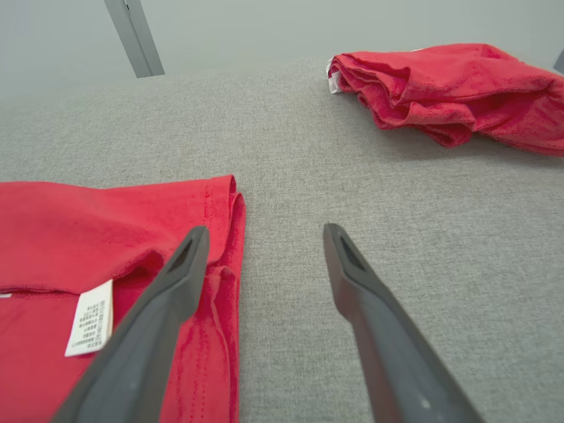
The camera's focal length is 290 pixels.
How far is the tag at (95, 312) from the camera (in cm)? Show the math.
Actual size: about 3.5 cm
Opposite edges: (85, 354), (103, 284)
Size in the image = sqrt((103 - 85)^2 + (354 - 284)^2) = 72 px
Depth = focal length * actual size / size in the image = 290 * 3.5 / 72 = 14.1 cm
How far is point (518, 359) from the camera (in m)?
0.128
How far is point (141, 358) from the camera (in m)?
0.061
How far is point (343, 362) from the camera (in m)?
0.136
